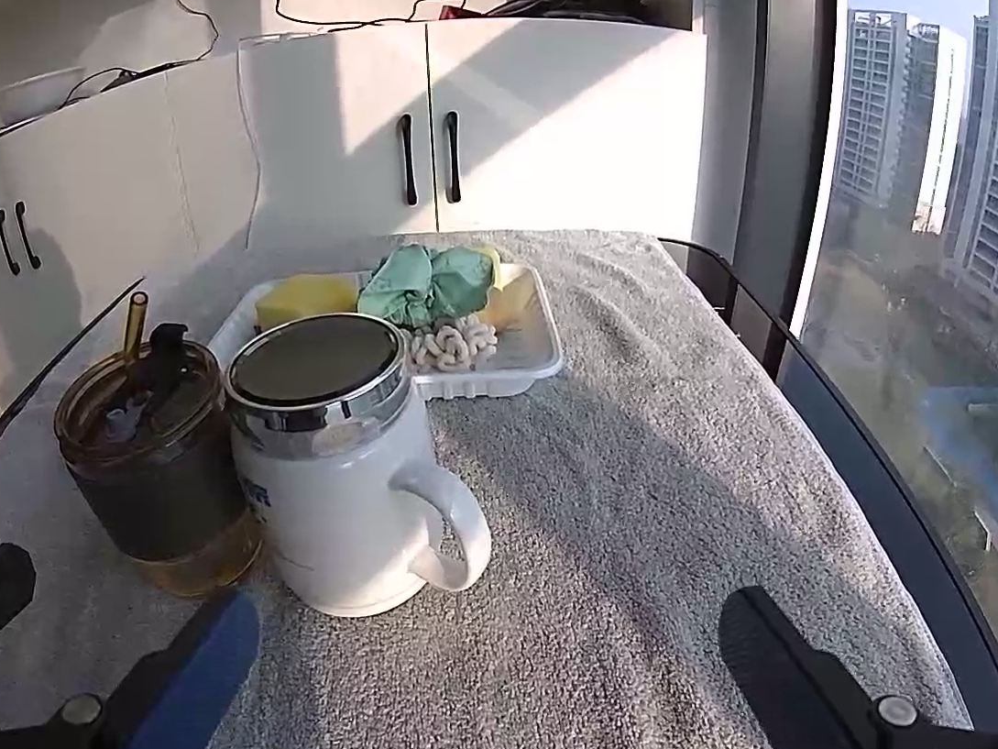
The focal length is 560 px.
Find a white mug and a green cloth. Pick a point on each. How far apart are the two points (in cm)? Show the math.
White mug: at (349, 491), depth ≈ 20.8 cm
Green cloth: at (421, 284), depth ≈ 38.2 cm
Difference in the image plane ≈ 12.6 cm
Depth difference = 38.2 - 20.8 = 17.4 cm
Straight-line distance = sqrt(difference in the image plane^2 + depth difference^2) = sqrt(12.6^2 + 17.4^2) = 21.5 cm
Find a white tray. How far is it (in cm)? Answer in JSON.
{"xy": [502, 376], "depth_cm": 36.1}
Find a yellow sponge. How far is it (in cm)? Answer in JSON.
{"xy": [299, 297], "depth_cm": 41.9}
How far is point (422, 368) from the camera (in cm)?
39.7
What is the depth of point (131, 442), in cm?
20.1
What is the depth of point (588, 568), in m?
0.28
